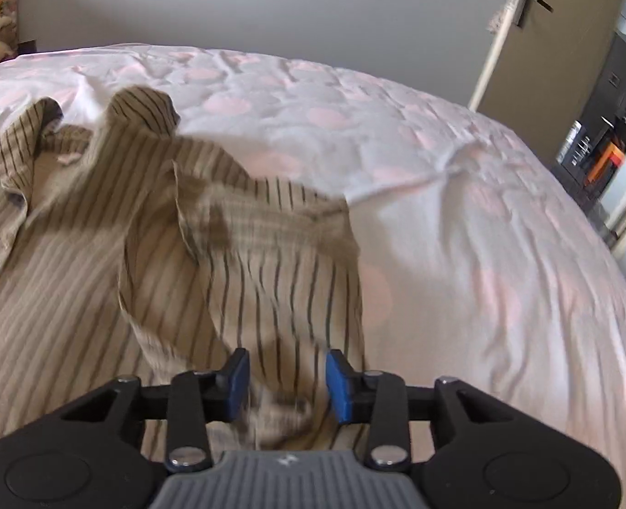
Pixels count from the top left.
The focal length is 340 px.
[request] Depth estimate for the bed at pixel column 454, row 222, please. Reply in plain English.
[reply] The camera's distance to the bed at pixel column 454, row 222 comes out to 0.357 meters.
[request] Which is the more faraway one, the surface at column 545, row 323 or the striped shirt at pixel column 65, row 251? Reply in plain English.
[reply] As for the surface at column 545, row 323 and the striped shirt at pixel column 65, row 251, the farther away is the surface at column 545, row 323.
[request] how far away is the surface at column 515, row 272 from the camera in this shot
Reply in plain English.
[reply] The distance from the camera to the surface at column 515, row 272 is 0.328 meters.
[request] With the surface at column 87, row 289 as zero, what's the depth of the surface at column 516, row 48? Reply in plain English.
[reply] The front-to-back separation from the surface at column 87, row 289 back to the surface at column 516, row 48 is 0.879 meters.
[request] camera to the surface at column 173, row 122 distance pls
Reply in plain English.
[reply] Relative to the camera, the surface at column 173, row 122 sits at a depth of 0.344 meters.
